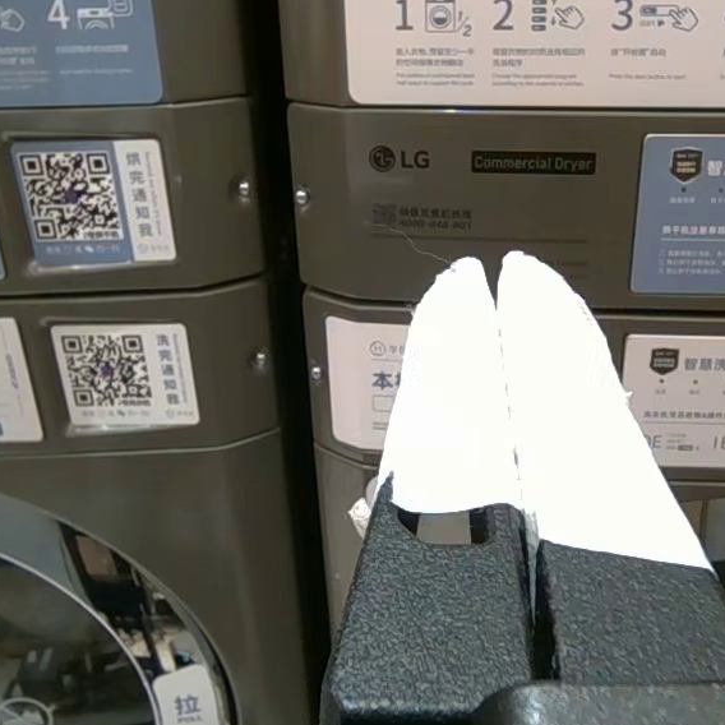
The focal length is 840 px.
The breadth of the square QR code sticker at 124,361 is about 97 mm.
